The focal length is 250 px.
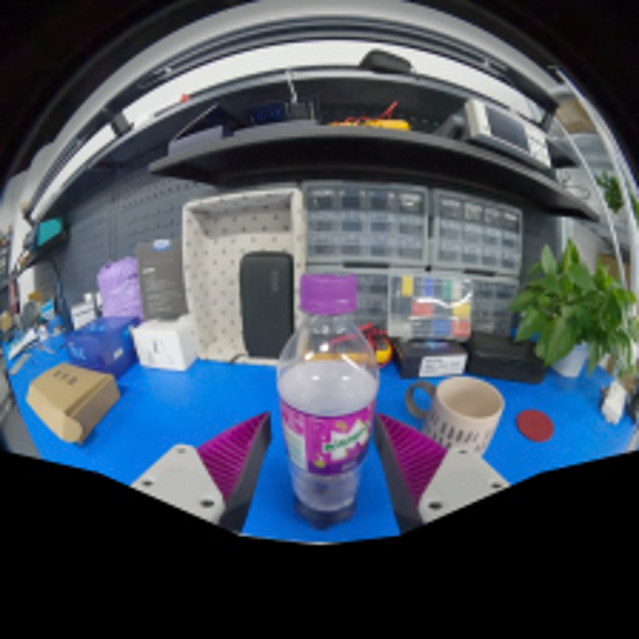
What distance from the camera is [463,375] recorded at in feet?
1.456

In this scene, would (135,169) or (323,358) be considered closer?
(323,358)

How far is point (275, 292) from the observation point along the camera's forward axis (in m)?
0.458

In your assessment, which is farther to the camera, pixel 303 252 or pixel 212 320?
pixel 212 320

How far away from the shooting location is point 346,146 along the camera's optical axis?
0.386 m

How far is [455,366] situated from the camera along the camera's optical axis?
438 millimetres

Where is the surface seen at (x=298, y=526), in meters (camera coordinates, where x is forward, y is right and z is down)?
(0.184, -0.022, 0.210)

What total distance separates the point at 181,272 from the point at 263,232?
0.728 feet

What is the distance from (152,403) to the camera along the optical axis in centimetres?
35.8

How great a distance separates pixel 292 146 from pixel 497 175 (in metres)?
0.451

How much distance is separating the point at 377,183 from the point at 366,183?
0.079 ft

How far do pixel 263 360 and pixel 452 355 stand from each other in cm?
38.3

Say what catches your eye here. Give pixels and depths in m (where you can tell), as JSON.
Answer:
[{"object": "cup", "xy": [466, 417], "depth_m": 0.212}, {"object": "dark shelf", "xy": [329, 144], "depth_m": 0.370}, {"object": "pegboard panel", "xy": [241, 235], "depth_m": 0.501}, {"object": "potted plant", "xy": [586, 300]}, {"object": "white box", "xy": [166, 343], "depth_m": 0.458}, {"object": "blue worktop", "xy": [172, 415], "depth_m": 0.337}]

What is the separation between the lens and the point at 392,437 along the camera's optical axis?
11.8 cm

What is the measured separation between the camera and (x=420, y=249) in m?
0.494

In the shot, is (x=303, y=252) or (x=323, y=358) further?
(x=303, y=252)

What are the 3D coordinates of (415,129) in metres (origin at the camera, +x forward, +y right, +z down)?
(0.534, 0.280, -0.558)

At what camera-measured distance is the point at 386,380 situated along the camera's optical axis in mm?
450
